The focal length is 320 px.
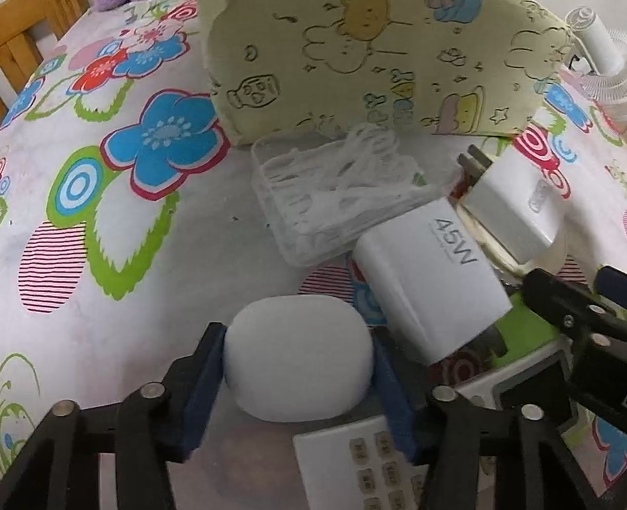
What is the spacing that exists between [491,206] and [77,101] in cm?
30.3

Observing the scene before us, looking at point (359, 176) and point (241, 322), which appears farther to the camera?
point (359, 176)

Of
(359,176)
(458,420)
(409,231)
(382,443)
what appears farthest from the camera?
(359,176)

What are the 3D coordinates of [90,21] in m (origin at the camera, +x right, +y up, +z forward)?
(-0.313, 0.335, 0.270)

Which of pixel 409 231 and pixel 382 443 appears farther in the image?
pixel 409 231

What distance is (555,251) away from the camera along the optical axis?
0.140m

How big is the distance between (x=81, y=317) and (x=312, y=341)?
113mm

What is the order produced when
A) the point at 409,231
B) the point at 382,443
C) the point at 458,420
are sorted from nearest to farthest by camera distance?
the point at 458,420 → the point at 382,443 → the point at 409,231

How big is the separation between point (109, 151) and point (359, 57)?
157 mm

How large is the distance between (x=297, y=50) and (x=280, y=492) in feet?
0.580

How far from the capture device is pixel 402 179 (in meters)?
0.141

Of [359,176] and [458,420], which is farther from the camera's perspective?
[359,176]

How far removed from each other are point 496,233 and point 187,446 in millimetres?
153

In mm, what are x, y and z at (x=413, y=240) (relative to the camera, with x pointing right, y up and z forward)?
(39, 5, 118)

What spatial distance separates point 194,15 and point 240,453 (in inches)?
14.81

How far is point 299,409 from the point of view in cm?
9.9

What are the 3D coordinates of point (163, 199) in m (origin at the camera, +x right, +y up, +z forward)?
(-0.077, 0.028, 0.149)

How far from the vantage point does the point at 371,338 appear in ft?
0.361

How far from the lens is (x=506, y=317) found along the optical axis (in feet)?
0.411

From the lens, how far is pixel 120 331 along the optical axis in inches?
4.73

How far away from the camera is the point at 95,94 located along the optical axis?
0.616ft

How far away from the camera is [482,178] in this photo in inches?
4.93

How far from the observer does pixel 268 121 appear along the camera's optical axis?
14.4 cm
